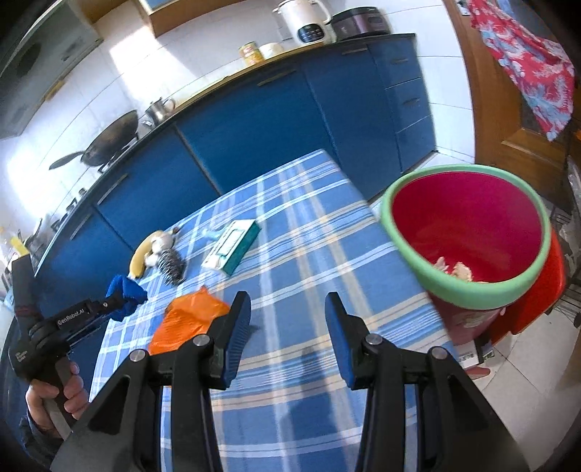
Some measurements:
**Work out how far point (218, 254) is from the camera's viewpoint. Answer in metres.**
It's 0.298 metres away.

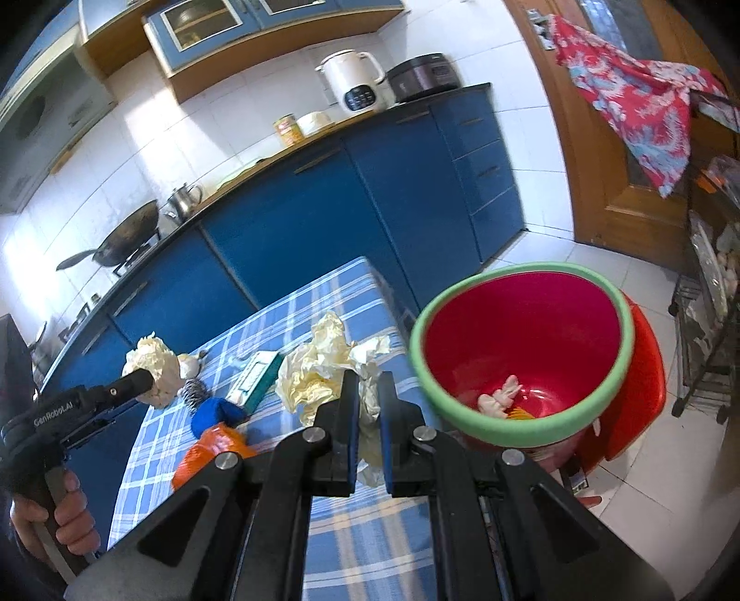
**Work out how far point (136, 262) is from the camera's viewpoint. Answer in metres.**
It's 0.562 metres away.

